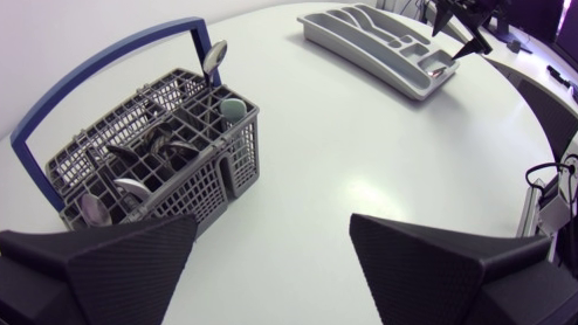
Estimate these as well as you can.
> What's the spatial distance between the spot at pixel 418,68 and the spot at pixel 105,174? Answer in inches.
22.8 in
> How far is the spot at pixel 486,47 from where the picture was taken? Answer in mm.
390 mm
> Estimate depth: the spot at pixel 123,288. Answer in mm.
53 mm
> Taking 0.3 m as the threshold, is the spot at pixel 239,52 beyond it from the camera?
yep
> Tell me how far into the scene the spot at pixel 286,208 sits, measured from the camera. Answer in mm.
331 mm
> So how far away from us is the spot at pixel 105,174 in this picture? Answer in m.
0.206 m
